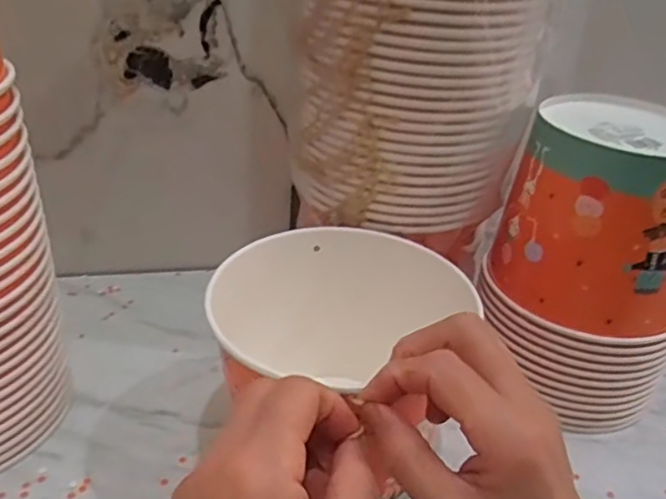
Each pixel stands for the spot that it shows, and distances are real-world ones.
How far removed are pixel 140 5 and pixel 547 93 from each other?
1.086ft

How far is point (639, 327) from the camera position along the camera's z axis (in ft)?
1.468

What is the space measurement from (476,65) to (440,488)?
0.260m

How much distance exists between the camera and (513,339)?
1.577 ft

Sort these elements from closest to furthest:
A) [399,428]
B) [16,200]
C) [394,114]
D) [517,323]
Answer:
[399,428] < [16,200] < [394,114] < [517,323]

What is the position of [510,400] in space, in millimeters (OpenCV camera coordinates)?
(77, 65, 272)

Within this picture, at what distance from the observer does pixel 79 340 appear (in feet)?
1.780

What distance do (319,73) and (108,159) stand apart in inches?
9.13

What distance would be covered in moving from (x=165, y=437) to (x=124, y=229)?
8.84 inches

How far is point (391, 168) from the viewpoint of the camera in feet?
1.453

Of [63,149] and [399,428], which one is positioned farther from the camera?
[63,149]

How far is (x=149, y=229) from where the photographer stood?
61.3 cm

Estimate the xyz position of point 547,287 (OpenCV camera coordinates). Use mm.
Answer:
(154, 27, 450)

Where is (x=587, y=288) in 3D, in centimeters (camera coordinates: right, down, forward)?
(17.6, 2.7, 43.3)

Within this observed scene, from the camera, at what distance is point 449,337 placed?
0.292 m

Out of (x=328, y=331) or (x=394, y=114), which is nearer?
(x=394, y=114)

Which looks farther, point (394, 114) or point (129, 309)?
point (129, 309)

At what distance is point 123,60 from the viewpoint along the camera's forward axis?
0.530m

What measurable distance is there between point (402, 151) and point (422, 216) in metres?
0.052

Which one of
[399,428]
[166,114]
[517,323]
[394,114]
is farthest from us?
[166,114]

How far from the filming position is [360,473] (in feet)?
0.899

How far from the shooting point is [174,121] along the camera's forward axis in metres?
0.565

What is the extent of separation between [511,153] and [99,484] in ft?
1.208
